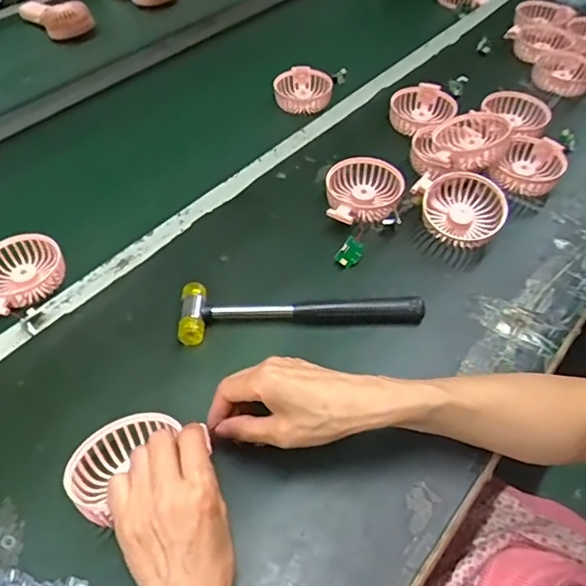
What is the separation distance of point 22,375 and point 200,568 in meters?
0.261

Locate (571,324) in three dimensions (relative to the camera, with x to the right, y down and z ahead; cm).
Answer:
(28.0, 3.1, 53.4)

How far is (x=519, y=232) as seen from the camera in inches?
24.51

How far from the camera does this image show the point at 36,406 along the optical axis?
0.466 m

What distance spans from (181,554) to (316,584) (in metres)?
0.110

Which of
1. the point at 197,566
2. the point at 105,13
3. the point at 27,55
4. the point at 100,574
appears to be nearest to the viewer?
the point at 197,566

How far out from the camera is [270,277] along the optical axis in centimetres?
57.2

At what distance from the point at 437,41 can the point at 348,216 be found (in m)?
0.484

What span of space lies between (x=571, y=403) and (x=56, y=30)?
1.081m

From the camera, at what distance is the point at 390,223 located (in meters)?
0.605

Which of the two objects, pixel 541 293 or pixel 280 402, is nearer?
pixel 280 402

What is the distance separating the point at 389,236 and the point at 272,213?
0.139m

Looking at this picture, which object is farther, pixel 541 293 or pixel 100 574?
pixel 541 293

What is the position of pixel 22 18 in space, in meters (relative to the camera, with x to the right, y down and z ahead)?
(-0.523, -0.532, 1.025)

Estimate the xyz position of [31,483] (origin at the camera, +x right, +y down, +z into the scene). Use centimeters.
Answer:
(-21.0, 15.3, 42.6)

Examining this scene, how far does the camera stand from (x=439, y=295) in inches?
21.46

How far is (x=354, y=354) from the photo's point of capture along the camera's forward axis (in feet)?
1.728

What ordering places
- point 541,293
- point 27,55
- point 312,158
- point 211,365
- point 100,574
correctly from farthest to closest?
point 27,55 > point 312,158 > point 541,293 > point 211,365 > point 100,574

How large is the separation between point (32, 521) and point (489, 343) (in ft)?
1.403

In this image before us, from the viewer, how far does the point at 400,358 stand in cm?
52.3

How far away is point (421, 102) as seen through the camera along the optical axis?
77.1 cm

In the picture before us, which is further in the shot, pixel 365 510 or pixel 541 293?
pixel 541 293

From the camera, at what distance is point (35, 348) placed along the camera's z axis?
50.1cm
